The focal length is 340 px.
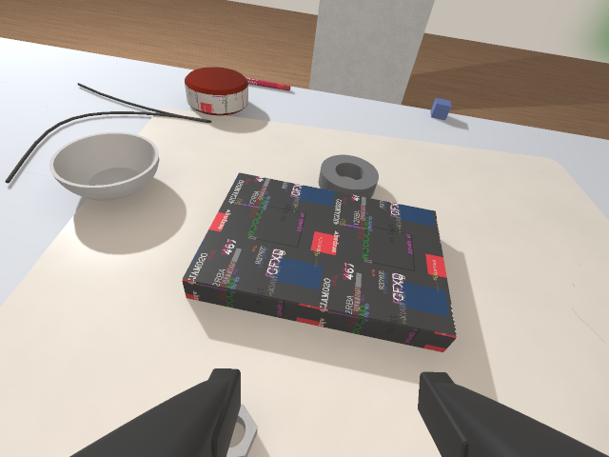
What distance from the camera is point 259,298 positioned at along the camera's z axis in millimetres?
241

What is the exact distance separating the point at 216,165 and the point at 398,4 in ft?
6.96

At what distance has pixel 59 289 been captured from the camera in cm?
25.0

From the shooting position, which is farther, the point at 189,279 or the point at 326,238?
the point at 326,238

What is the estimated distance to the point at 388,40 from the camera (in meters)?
2.11

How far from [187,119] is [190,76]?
62 mm

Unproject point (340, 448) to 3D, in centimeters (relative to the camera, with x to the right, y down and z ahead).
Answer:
(2.1, 12.9, 19.9)

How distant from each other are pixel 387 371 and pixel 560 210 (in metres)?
0.31

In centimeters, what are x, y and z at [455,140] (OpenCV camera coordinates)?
(21.8, -12.7, 49.0)

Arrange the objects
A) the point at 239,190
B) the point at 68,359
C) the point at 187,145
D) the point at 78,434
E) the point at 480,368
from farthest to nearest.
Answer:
the point at 187,145 → the point at 239,190 → the point at 480,368 → the point at 68,359 → the point at 78,434

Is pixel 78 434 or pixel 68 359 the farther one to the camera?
pixel 68 359

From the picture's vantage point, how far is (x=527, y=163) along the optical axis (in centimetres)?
46.4

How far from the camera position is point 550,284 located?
310 mm

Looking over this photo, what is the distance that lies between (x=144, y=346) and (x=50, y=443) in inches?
2.57

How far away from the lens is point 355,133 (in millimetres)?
467

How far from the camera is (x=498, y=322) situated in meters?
0.27

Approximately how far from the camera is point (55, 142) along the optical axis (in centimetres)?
37.9
